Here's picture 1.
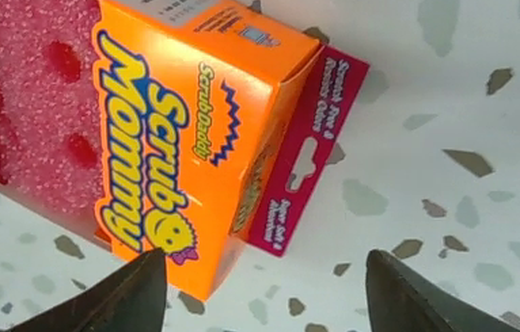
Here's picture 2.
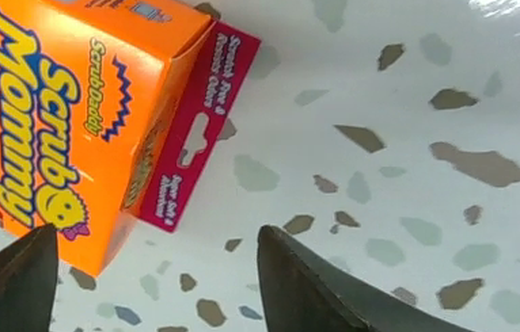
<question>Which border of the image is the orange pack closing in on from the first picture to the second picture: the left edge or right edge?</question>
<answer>left edge</answer>
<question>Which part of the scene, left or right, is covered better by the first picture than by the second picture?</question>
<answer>left</answer>
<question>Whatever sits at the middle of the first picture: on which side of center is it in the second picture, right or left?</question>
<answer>left</answer>
